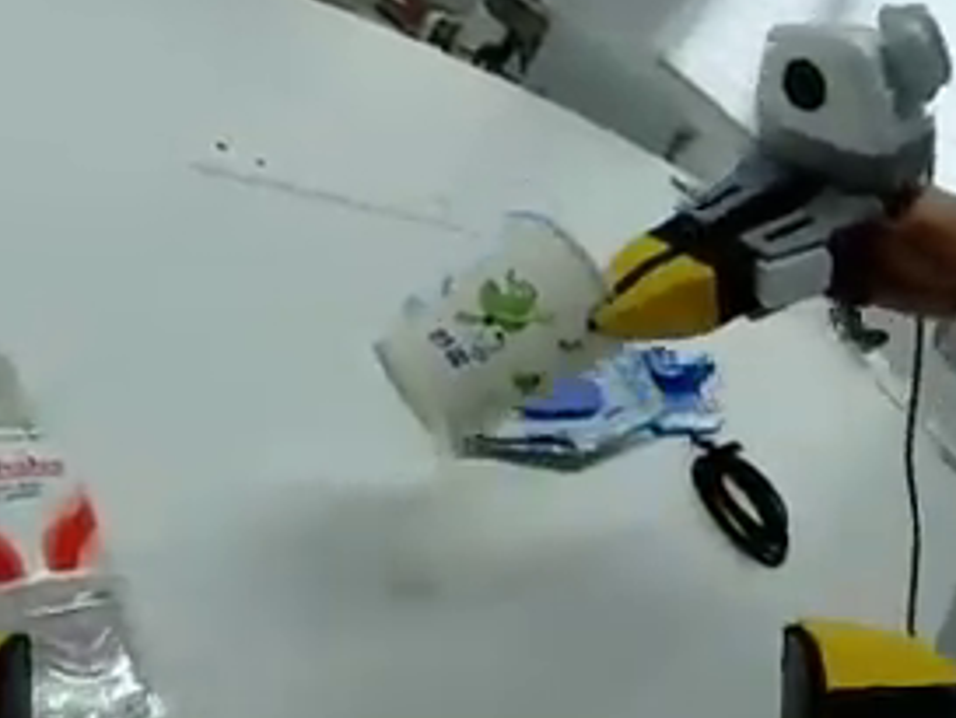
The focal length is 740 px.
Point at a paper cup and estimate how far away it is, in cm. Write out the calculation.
Pixel: (474, 348)
Edge pixels: (409, 408), (591, 260)
Apparent size = √((591 − 409)² + (408 − 260)²) = 235 px
Physical size ≈ 8.8 cm
Distance = focal length × physical size ÷ apparent size = 740 × 8.8 ÷ 235 = 27.7 cm
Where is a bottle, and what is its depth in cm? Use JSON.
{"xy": [29, 569], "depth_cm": 17.1}
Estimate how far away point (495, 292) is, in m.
0.27
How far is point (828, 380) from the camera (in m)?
1.08
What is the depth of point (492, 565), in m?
0.35
